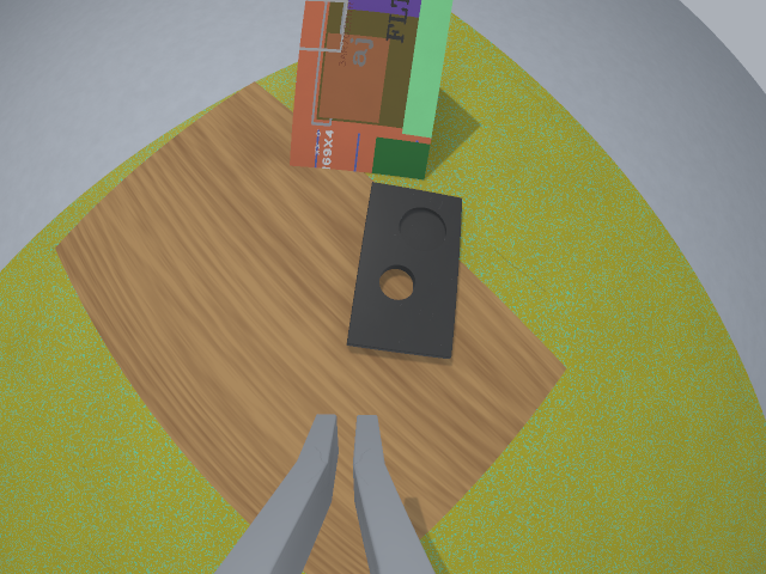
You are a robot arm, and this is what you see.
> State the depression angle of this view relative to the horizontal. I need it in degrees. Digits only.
73
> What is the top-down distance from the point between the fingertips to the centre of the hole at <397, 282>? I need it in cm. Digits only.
8.7
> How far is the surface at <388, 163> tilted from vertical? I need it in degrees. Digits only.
45
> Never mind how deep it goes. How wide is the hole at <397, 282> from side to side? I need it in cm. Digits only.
2.2
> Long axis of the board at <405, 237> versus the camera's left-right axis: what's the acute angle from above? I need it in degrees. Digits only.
83
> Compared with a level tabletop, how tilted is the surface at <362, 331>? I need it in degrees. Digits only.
0
